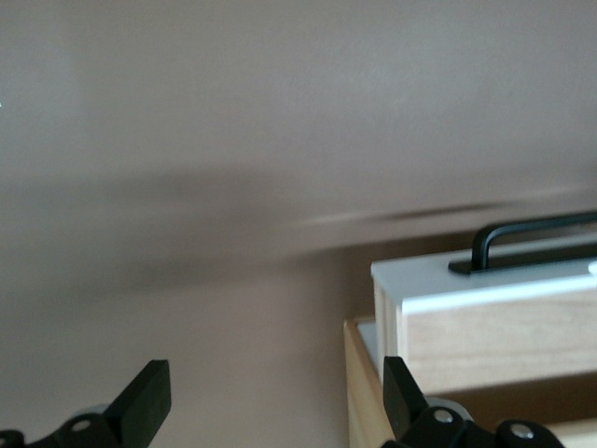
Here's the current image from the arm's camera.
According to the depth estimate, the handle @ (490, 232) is twenty-eight centimetres from the camera.
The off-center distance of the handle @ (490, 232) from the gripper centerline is sixteen centimetres right.
